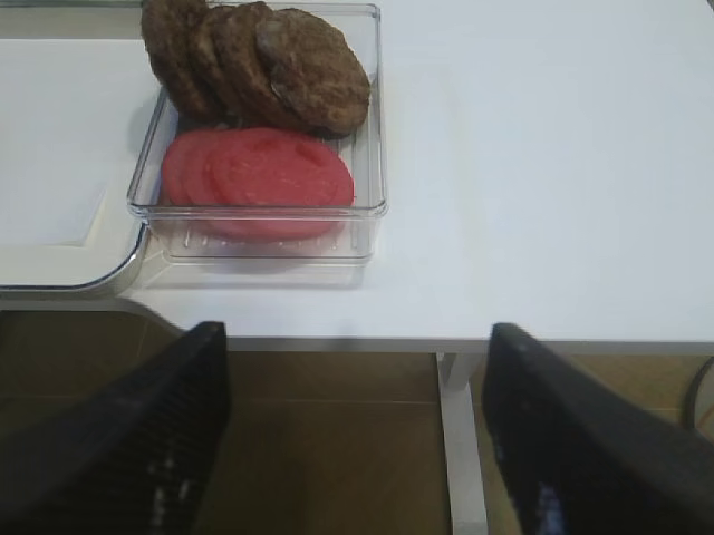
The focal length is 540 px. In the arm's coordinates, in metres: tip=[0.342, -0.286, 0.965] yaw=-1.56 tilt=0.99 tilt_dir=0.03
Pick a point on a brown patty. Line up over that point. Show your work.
Brown patty: at (318, 75)
Where the gripper would land: (368, 498)
Error right in the image ≈ -0.029 m
Error up in the image ≈ 0.245 m
Image right, in the arm's axes = (cos(yaw), sin(yaw)) = (cos(-1.56), sin(-1.56)) = (0.011, -1.000)
Image up, in the arm's axes = (-sin(yaw), cos(yaw)) = (1.000, 0.011)
Move = error right · image right + error up · image up = -0.029 · (0.011, -1.000) + 0.245 · (1.000, 0.011) = (0.245, 0.032) m
New position = tip + move = (0.342, -0.286) + (0.245, 0.032) = (0.587, -0.254) m
Length of the move = √(0.245² + 0.032²) = 0.247 m
Lined up to begin with (within 0.02 m)? 0.247 ≥ 0.02, so no
